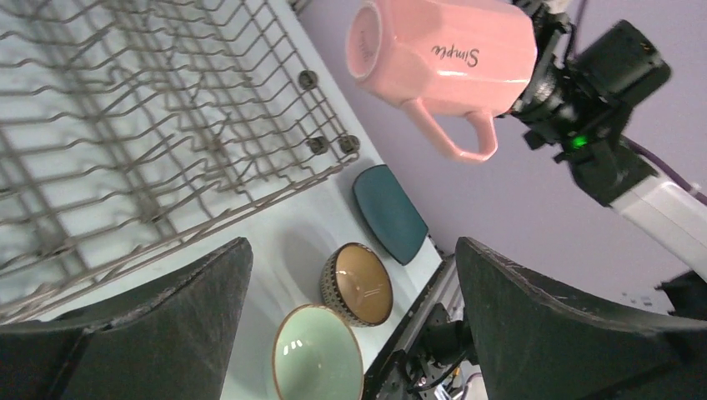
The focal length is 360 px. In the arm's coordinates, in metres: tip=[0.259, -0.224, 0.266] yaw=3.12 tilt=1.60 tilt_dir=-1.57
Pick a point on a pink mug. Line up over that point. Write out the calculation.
Pink mug: at (443, 53)
Spot straight below the gripper: (127, 374)
Gap right in the image ≈ 0.020 m
Gap up in the image ≈ 0.117 m
Image right, in the arm's axes = (cos(yaw), sin(yaw)) = (cos(3.12), sin(3.12)) = (-1.000, 0.022)
Image up, in the arm's axes = (-sin(yaw), cos(yaw)) = (-0.022, -1.000)
Move = gap right × image right + gap up × image up = 0.020 × (-1.000, 0.022) + 0.117 × (-0.022, -1.000) = (-0.023, -0.117) m
Target = tip + move = (0.259, -0.224) + (-0.023, -0.117) = (0.236, -0.341) m
Distance to move = √((-0.023)² + (-0.117)²) = 0.119 m
Lined up to begin with (within 0.02 m)? 0.119 ≥ 0.02, so no
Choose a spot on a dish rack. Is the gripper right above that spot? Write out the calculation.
Dish rack: at (170, 124)
Spot straight below the gripper: (127, 374)
Gap right in the image ≈ -0.061 m, ignoring height (the point only appears right of the landing spot because of the viewpoint)
Gap up in the image ≈ 0.266 m
Image right, in the arm's axes = (cos(yaw), sin(yaw)) = (cos(3.12), sin(3.12)) = (-1.000, 0.022)
Image up, in the arm's axes = (-sin(yaw), cos(yaw)) = (-0.022, -1.000)
Move = gap right × image right + gap up × image up = -0.061 × (-1.000, 0.022) + 0.266 × (-0.022, -1.000) = (0.055, -0.267) m
Target = tip + move = (0.259, -0.224) + (0.055, -0.267) = (0.314, -0.491) m
Distance to move = √(0.055² + (-0.267)²) = 0.273 m
Lined up (within 0.02 m)? 0.273 ≥ 0.02, so no
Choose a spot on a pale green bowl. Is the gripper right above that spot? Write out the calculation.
Pale green bowl: at (315, 362)
Spot straight below the gripper: (127, 374)
Gap right in the image ≈ 0.178 m
Gap up in the image ≈ 0.045 m
Image right, in the arm's axes = (cos(yaw), sin(yaw)) = (cos(3.12), sin(3.12)) = (-1.000, 0.022)
Image up, in the arm's axes = (-sin(yaw), cos(yaw)) = (-0.022, -1.000)
Move = gap right × image right + gap up × image up = 0.178 × (-1.000, 0.022) + 0.045 × (-0.022, -1.000) = (-0.179, -0.041) m
Target = tip + move = (0.259, -0.224) + (-0.179, -0.041) = (0.080, -0.265) m
Distance to move = √((-0.179)² + (-0.041)²) = 0.184 m
Lined up (within 0.02 m)? 0.184 ≥ 0.02, so no
